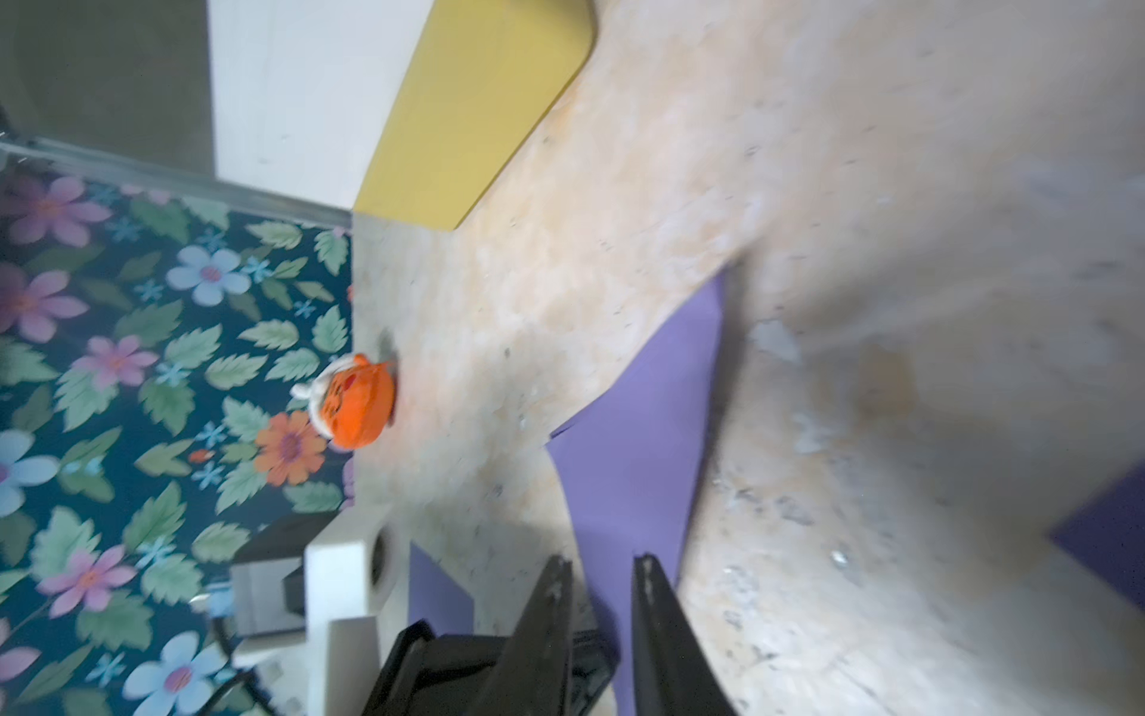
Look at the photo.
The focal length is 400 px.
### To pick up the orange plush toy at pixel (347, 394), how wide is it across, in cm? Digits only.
10.1

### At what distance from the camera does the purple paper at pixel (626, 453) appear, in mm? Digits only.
179

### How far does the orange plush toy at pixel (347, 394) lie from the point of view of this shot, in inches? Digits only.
16.4

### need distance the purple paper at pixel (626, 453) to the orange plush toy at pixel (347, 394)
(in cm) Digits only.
36.0

